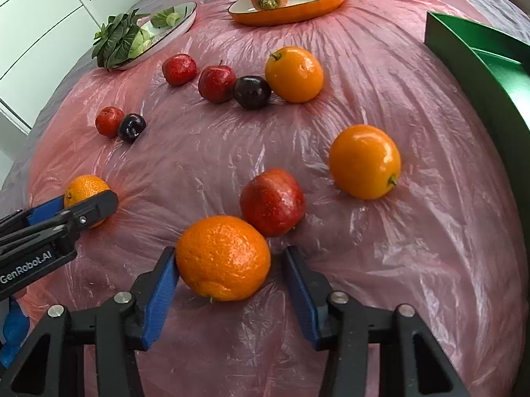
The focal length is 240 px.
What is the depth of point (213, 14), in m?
0.319
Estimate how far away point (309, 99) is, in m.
0.147
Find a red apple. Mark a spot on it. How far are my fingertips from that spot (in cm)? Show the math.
Where the fingertips would meet: at (232, 255), depth: about 12.9 cm
Red apple: at (272, 201), depth: about 10.7 cm
Forward = object depth - fingertip depth = 10.7 - 12.9 = -2.2 cm
Right of the fingertips: about 1.8 cm
Down from the fingertips: about -3.1 cm
Straight-line distance = sqrt(forward^2 + right^2 + down^2) = sqrt((-2.2)^2 + 1.8^2 + (-3.1)^2) = 4.2 cm
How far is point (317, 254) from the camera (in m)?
0.102
